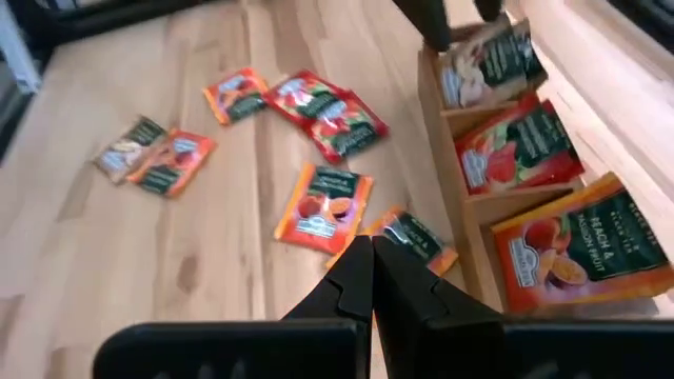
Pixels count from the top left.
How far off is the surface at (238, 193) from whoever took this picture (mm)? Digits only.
320

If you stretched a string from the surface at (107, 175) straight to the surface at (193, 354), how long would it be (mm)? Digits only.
402

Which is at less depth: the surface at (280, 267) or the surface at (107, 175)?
surface at (280, 267)

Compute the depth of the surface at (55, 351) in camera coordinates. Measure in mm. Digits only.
268

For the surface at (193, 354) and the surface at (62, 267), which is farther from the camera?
surface at (62, 267)

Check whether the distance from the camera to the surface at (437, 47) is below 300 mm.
Yes.

